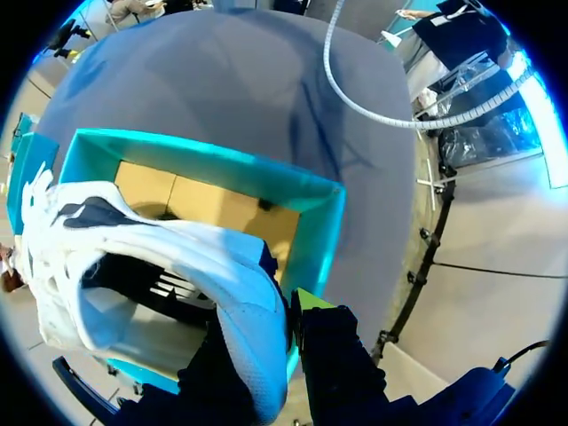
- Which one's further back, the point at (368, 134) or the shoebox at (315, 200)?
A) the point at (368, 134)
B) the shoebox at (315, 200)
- A
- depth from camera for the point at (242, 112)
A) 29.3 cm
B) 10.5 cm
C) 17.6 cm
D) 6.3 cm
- A
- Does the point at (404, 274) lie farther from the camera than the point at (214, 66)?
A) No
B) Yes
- B
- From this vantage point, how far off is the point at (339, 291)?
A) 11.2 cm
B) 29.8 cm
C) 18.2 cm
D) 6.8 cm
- B
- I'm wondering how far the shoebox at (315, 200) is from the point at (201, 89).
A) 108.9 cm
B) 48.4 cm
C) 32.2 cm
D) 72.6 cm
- C
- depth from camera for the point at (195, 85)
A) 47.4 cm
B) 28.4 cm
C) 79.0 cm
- B
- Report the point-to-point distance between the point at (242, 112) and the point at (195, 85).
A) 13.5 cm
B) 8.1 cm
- A
